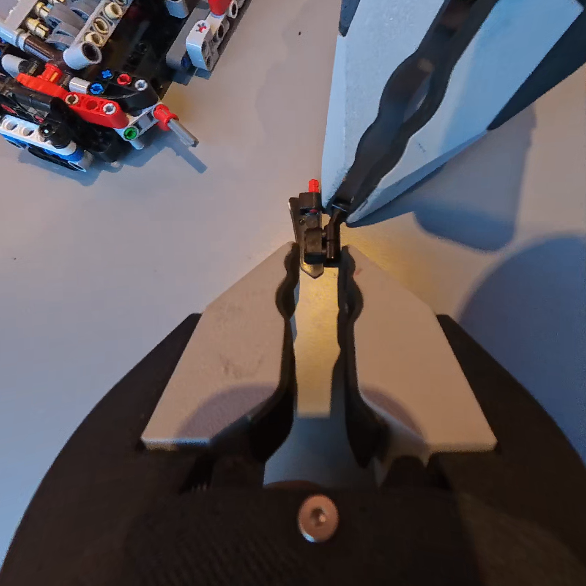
depth at the grey table located at (91, 270): 0.159 meters.
measured depth of the small black sub-assembly located at (310, 226): 0.153 meters.
distance from the grey table located at (91, 270) to the small black sub-assembly located at (310, 226): 0.098 meters.
the spot at pixel (84, 366) depth (from camera): 0.151 meters.
the spot at pixel (556, 449) vs the spot at pixel (455, 184) closest: The spot at pixel (556, 449).
